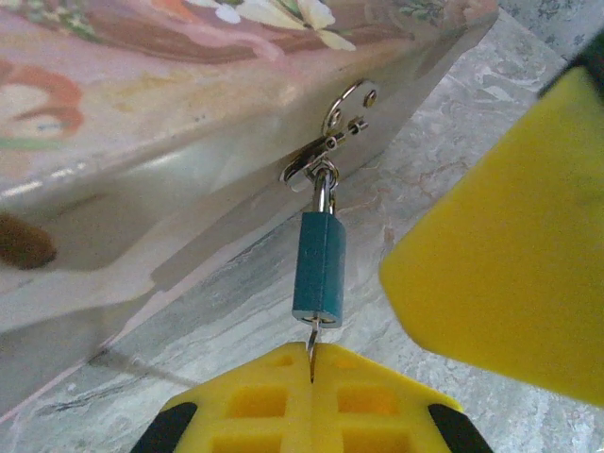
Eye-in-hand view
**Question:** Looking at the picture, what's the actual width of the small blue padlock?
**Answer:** 1.2 centimetres

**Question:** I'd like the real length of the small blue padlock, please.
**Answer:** 3.9 centimetres

